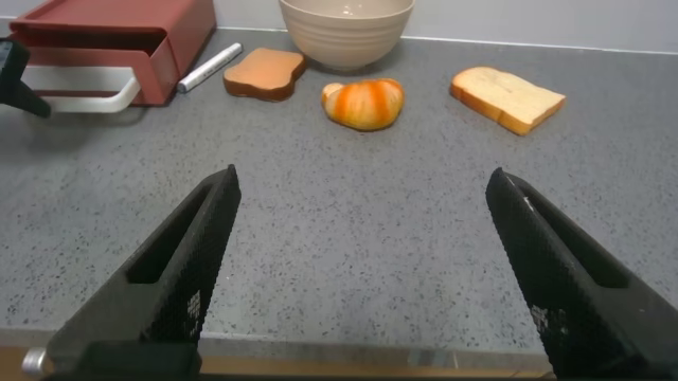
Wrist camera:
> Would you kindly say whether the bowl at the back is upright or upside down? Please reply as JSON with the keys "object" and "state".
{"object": "bowl", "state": "upright"}
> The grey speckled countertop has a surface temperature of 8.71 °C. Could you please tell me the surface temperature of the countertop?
8.71 °C
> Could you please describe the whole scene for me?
A speckled grey surface holds several bread-like items, a pale bowl, a thin white pen-like object and a reddish box with a white handle. Two dark gripper fingers reach in from the lower left and lower right, and a pale wall is visible behind.
> What's the spatial distance between the point near column 117, row 32 and the point at column 649, row 203? (in cm) Leave out the unit.
64.9
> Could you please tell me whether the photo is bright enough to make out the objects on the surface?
Yes, the lighting is bright enough to see the objects clearly.
